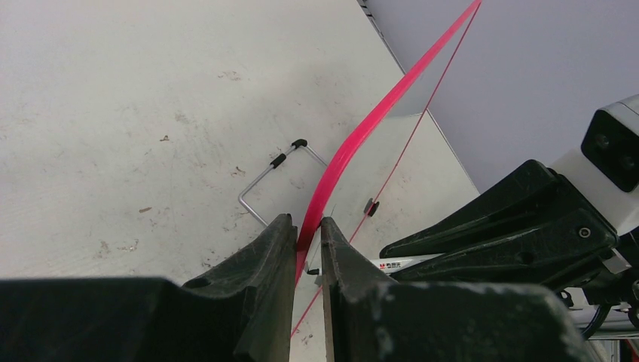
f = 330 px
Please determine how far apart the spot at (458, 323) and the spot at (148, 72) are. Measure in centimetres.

Best guess: 46.4 centimetres.

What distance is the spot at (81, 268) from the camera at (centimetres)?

Approximately 28.9 centimetres.

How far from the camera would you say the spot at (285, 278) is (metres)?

It's about 0.107 metres away.

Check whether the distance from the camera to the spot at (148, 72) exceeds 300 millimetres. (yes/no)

Yes

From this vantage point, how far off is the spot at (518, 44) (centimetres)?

Approximately 72.8 centimetres.

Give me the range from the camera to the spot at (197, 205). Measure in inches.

Roughly 14.7 inches from the viewpoint.

